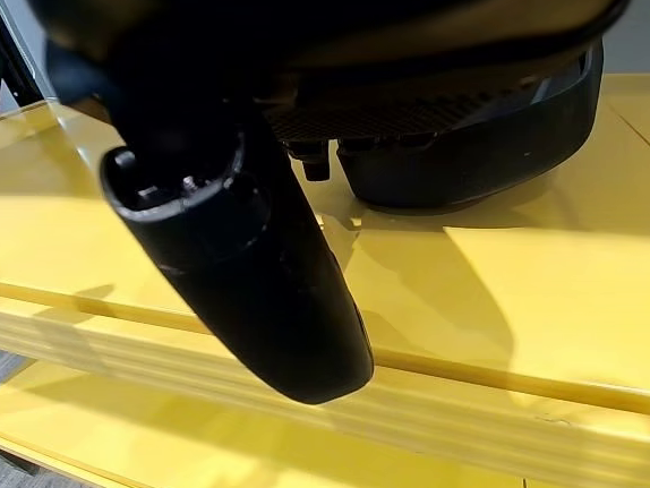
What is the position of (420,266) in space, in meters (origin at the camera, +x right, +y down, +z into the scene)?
(0.044, 0.010, 0.156)

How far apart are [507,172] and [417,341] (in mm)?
106

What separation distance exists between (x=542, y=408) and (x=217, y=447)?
44.0 centimetres

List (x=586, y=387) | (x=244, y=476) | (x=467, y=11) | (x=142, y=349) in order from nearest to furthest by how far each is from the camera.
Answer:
(x=467, y=11), (x=586, y=387), (x=142, y=349), (x=244, y=476)

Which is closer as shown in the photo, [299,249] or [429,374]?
[299,249]

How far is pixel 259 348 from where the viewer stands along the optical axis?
7.0 centimetres

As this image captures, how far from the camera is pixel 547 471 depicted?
4.49 inches

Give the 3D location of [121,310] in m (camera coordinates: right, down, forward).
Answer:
(-0.091, 0.030, 0.152)

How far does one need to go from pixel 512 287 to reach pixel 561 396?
1.77 inches

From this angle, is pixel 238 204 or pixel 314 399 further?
pixel 314 399

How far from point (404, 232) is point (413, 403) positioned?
0.088 meters

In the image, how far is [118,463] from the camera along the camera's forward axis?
439 mm

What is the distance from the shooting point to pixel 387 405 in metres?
0.122

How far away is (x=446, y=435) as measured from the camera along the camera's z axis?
120mm

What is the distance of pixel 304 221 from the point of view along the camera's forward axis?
2.62 inches

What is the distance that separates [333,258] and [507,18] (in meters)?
0.051

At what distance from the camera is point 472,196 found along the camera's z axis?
0.178 metres

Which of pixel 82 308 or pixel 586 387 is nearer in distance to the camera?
pixel 586 387

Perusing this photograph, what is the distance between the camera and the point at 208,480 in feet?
1.331

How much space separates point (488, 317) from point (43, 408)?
0.694 metres

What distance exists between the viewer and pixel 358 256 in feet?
0.543

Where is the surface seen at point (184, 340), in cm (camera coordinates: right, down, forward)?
(-5.8, 4.0, 13.9)

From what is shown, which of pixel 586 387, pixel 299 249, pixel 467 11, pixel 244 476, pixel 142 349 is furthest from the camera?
pixel 244 476
